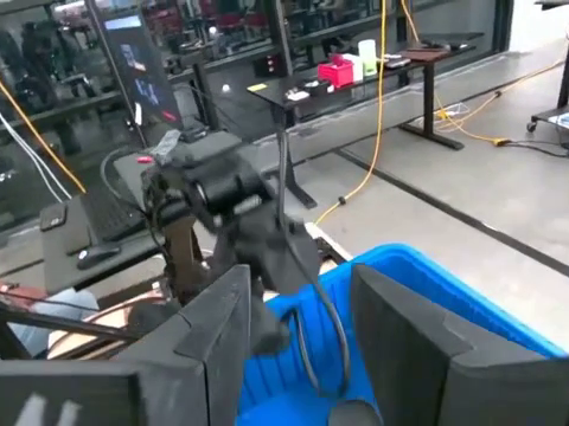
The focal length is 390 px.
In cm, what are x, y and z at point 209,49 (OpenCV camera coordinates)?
(-73.1, -159.1, 367.9)

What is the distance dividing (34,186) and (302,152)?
8.243 ft

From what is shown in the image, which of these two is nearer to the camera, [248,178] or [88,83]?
[248,178]

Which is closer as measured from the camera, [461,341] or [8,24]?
[461,341]

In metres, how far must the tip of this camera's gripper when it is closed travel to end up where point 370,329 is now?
0.03

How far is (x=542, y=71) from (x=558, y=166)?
222.7 centimetres

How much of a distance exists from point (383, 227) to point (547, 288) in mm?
936

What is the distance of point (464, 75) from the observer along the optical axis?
471.3 cm

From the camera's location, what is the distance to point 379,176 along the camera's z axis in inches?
122.36

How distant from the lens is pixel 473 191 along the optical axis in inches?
106.59

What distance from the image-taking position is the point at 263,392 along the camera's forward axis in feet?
2.28

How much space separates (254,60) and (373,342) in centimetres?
408.1

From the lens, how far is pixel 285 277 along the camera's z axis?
39.3 cm

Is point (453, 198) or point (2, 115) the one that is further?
point (2, 115)

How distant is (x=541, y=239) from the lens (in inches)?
85.99

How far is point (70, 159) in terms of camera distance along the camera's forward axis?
3.45m

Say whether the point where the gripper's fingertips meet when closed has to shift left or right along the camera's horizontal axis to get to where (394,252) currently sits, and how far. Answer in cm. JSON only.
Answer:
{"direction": "right", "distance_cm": 18.4}

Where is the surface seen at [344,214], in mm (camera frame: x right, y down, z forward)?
(420, 12, 2741)

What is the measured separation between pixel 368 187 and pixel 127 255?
2234 mm

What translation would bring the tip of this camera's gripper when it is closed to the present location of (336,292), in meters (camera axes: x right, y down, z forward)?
(0.082, 0.118, 0.552)

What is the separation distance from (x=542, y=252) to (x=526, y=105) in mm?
2255

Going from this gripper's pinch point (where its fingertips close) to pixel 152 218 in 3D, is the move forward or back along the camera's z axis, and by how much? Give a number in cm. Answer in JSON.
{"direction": "forward", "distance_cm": 51.7}

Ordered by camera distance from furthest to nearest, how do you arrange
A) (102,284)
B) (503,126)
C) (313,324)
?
(503,126) > (102,284) > (313,324)

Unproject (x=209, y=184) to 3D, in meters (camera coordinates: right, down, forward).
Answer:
(-0.079, -0.031, 0.401)

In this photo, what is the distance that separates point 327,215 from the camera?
9.069ft

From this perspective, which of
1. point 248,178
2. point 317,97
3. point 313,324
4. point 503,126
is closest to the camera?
point 248,178

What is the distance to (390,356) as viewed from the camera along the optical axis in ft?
0.26
